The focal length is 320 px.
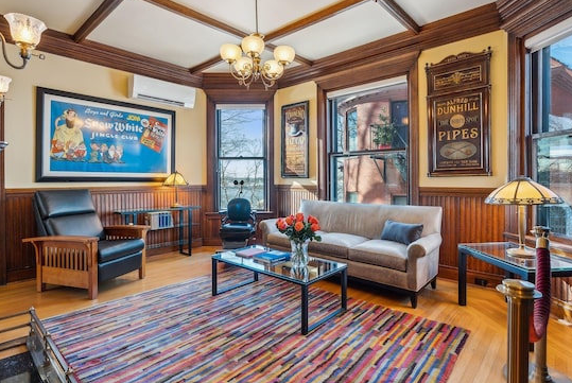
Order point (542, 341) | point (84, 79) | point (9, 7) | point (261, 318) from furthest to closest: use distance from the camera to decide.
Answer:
point (84, 79) > point (9, 7) > point (261, 318) > point (542, 341)

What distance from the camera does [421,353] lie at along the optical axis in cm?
218

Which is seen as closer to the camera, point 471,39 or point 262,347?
point 262,347

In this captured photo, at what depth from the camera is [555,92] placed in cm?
291

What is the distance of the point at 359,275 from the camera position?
10.7ft

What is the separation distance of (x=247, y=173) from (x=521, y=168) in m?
3.86

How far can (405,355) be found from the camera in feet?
7.09

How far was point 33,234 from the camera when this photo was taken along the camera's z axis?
391 centimetres

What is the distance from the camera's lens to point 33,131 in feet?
12.6

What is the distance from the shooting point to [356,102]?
4.77 meters

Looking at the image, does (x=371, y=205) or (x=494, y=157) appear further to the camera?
(x=371, y=205)

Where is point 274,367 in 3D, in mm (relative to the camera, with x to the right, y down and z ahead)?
(-72, 1103, 2030)

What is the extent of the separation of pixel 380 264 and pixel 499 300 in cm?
118

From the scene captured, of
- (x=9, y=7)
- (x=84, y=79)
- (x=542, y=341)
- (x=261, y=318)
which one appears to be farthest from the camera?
(x=84, y=79)

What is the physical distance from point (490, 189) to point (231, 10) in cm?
332

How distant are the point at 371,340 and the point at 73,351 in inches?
82.1

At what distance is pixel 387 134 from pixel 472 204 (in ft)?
4.67

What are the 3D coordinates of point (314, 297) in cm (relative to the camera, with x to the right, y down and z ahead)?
(28, 104, 318)

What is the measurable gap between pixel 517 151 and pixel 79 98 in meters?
5.13

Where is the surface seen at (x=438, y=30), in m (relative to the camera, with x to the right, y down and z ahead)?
(1.74, -1.83, 3.61)

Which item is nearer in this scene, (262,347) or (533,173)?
(262,347)

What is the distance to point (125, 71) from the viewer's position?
4.58 metres

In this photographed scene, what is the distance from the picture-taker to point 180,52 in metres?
4.44
